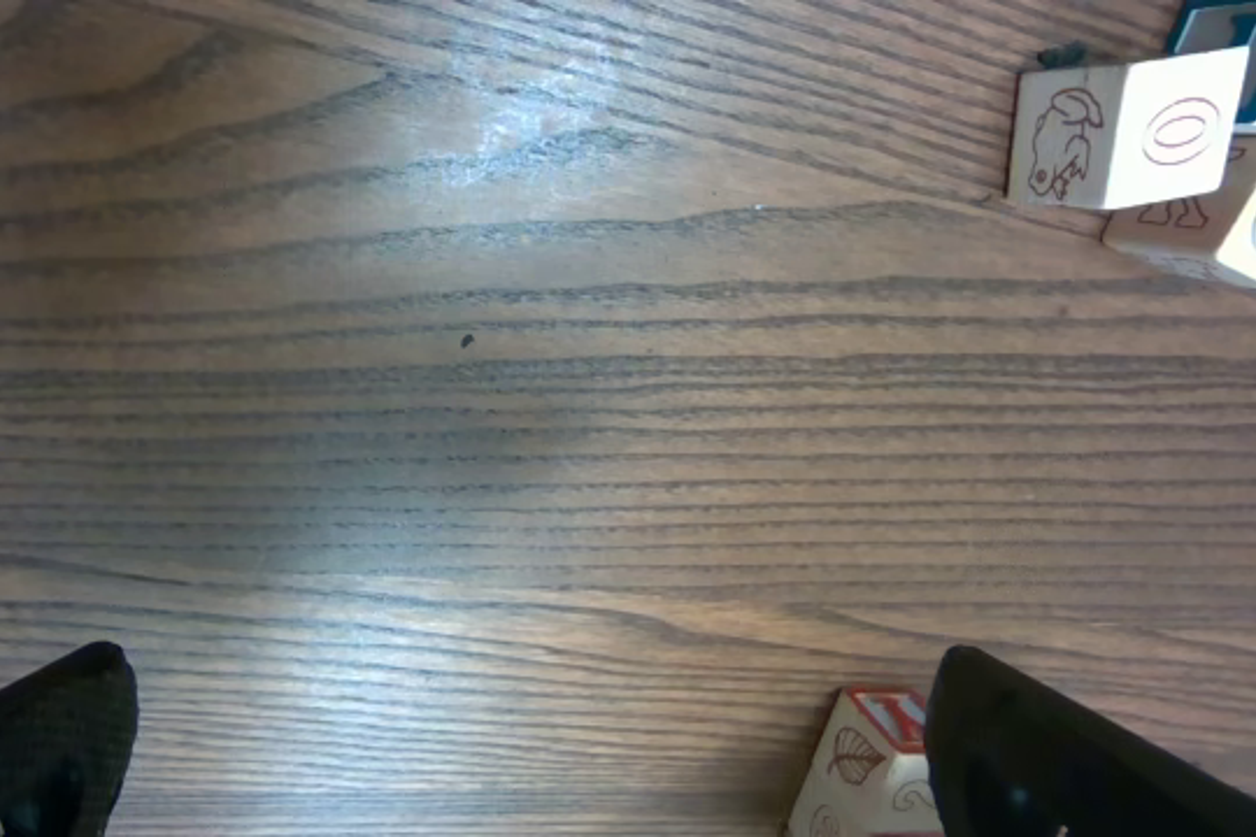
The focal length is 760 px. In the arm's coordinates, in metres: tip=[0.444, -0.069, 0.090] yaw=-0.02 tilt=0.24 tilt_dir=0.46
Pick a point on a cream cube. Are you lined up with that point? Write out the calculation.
Cream cube: pixel (1124, 126)
Going straight down, the gripper lands at: (430, 427)
Gap right in the image ~ 0.148 m
Gap up in the image ~ 0.070 m
Image right, in the arm's axes = (cos(yaw), sin(yaw)) = (cos(-0.02), sin(-0.02)) = (1.000, -0.020)
Image up, in the arm's axes = (-sin(yaw), cos(yaw)) = (0.020, 1.000)
Move = gap right * image right + gap up * image up = 0.148 * (1.000, -0.020) + 0.070 * (0.020, 1.000) = (0.149, 0.067) m
Target = tip + move = (0.444, -0.069) + (0.149, 0.067) = (0.593, -0.002) m
Distance to move = sqrt(0.149**2 + 0.067**2) = 0.163 m
Lined up (within 0.02 m)? 0.163 >= 0.02, so no
